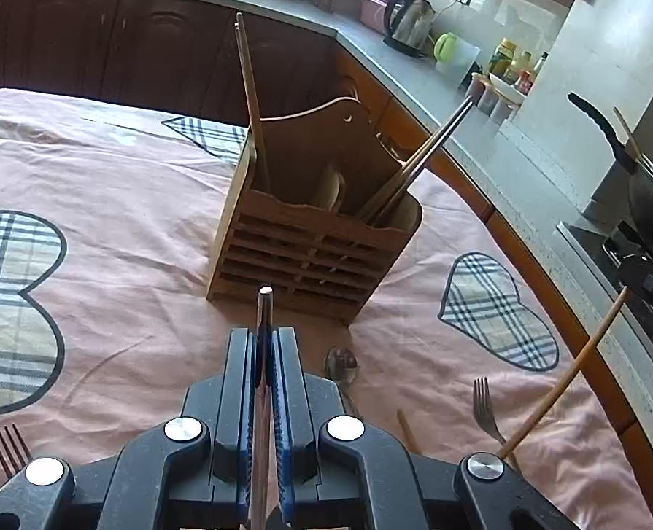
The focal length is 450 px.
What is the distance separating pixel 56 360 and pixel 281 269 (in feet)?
0.64

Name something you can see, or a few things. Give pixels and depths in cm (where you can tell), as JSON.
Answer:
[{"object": "spoon", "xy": [343, 363], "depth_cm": 38.4}, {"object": "fork", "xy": [485, 407], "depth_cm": 42.9}, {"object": "slim metal-looking utensil handle", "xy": [259, 458]}, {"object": "wooden utensil holder", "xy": [314, 238], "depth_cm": 36.4}]

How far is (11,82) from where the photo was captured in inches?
43.73

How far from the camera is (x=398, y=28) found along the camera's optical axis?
1531 mm

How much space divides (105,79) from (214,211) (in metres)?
1.10

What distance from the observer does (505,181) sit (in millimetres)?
826

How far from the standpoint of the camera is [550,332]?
58.3cm

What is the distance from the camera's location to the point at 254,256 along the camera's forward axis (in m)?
0.37

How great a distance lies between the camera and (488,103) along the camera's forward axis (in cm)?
125.4

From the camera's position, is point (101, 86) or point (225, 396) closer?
point (225, 396)

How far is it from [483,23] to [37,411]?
6.082 ft

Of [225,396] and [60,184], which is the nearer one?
[225,396]

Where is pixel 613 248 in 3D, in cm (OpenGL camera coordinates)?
(59.3, 1.9, -79.3)

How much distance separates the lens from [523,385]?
0.47 metres

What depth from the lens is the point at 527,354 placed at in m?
0.52

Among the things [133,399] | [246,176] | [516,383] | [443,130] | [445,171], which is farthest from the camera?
[445,171]

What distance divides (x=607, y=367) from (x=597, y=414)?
0.08 m

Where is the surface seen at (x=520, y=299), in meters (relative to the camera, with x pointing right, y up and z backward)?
(0.281, -0.054, -0.610)
